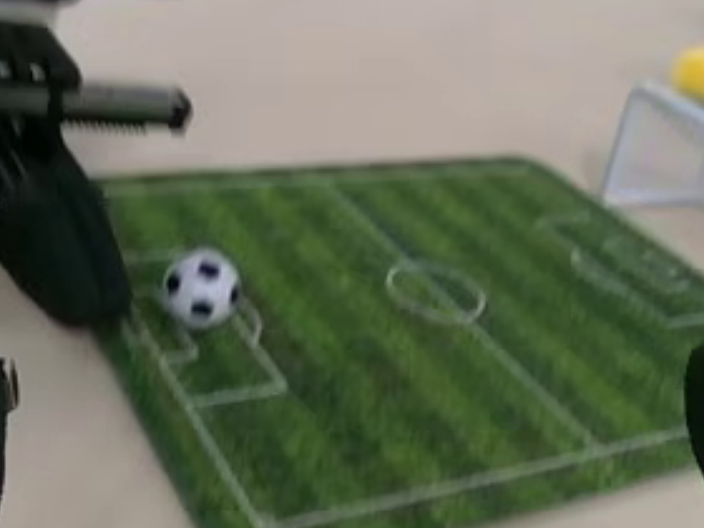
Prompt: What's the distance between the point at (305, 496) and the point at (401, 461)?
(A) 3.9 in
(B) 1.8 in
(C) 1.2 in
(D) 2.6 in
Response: (C) 1.2 in

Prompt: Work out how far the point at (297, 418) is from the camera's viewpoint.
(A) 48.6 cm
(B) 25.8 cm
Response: (B) 25.8 cm

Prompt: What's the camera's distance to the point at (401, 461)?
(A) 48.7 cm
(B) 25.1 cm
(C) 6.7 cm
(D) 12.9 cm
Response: (B) 25.1 cm

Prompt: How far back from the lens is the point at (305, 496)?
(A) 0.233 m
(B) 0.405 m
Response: (A) 0.233 m

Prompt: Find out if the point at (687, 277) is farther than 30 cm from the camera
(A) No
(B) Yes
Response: (B) Yes

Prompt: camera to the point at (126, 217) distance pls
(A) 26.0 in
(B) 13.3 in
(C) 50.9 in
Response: (B) 13.3 in

